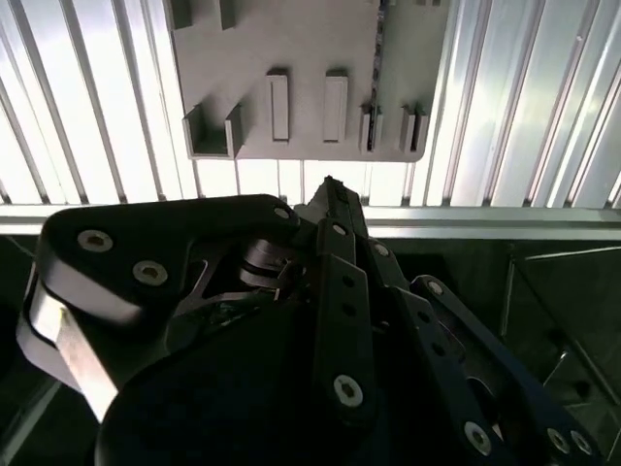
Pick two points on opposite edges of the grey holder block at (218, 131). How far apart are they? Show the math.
Actual span ≈ 4.5 cm
Opposite edges: (185, 131), (242, 131)
Apparent span = 242 - 185 = 57 px
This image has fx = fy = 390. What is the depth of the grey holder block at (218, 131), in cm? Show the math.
Distance from the camera = focal length * actual span / apparent span = 390 * 4.5 / 57 = 30.8 cm
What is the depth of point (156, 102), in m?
0.330
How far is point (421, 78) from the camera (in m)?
0.307
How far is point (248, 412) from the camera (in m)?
0.063
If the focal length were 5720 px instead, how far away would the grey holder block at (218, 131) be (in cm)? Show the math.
Distance from the camera = focal length * actual span / apparent span = 5720 * 4.5 / 57 = 451.6 cm
